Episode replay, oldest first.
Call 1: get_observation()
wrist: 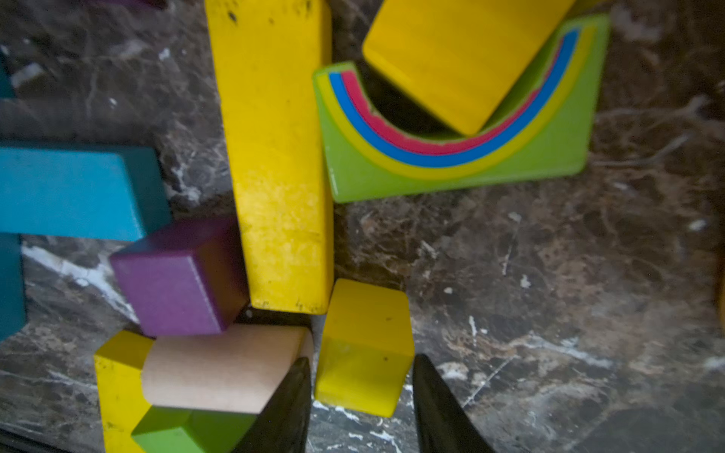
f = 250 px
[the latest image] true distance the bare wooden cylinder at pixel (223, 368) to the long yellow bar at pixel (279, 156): 3.0 inches
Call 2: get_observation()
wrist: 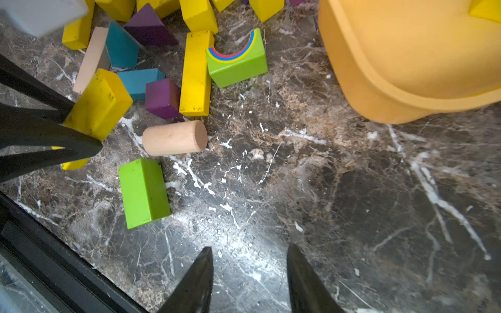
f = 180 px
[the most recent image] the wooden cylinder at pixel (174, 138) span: 2.6 inches
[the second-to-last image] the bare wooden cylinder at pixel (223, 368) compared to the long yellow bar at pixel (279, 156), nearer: the long yellow bar
